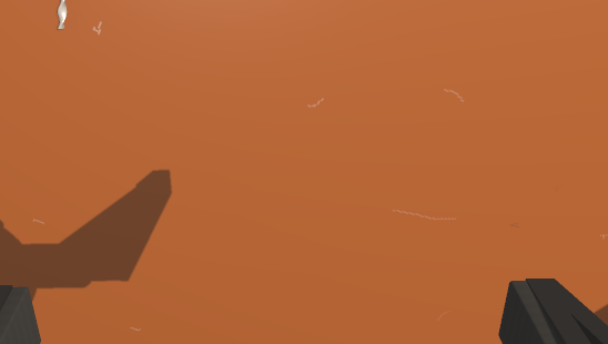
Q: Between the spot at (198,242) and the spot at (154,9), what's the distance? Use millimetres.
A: Approximately 104 mm.
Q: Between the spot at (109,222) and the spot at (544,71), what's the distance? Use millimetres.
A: Approximately 187 mm.
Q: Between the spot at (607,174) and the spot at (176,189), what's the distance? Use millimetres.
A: Approximately 182 mm.
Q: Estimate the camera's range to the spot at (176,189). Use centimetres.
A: Maybe 26.5 cm.
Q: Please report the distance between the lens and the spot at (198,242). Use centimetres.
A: Maybe 27.9 cm.
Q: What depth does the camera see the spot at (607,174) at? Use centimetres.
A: I'd estimate 27.7 cm.
